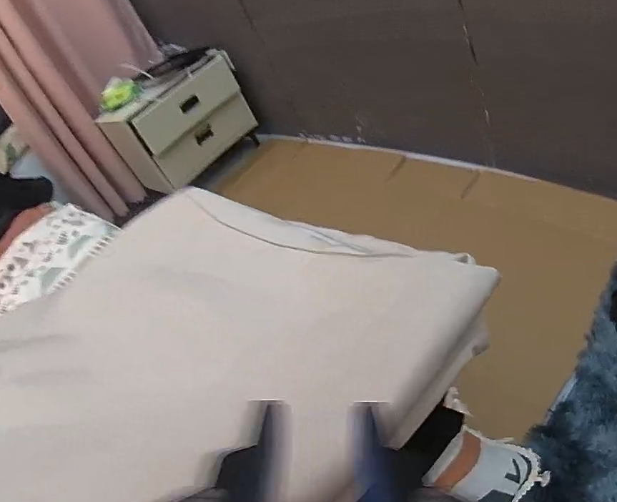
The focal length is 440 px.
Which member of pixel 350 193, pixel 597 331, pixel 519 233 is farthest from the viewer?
pixel 350 193

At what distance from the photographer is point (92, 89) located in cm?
168.0

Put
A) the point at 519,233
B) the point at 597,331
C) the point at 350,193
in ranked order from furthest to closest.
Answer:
the point at 350,193
the point at 519,233
the point at 597,331

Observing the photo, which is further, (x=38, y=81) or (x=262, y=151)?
(x=262, y=151)

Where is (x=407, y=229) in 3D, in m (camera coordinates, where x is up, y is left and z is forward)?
(0.066, -0.293, 1.339)

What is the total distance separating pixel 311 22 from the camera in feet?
4.604

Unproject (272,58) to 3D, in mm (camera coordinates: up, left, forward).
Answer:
(736, 140, 1632)

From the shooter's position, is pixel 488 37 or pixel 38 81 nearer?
pixel 488 37

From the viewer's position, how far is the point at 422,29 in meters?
1.188

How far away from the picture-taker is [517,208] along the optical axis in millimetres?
1240

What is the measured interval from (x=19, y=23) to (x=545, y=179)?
1977mm

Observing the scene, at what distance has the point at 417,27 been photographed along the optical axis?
3.905 ft

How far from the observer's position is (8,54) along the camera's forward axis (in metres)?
1.386

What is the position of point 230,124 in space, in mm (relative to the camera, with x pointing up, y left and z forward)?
(520, 317, 1809)

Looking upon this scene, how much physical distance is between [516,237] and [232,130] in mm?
1185

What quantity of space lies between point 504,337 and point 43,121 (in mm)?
1795

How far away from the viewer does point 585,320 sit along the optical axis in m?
0.898

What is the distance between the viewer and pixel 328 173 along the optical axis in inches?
67.03

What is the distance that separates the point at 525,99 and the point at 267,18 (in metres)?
0.921

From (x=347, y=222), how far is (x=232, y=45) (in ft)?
2.917

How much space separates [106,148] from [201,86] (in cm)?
47.3

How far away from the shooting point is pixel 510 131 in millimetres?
1240

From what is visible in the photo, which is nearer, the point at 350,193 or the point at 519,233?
the point at 519,233
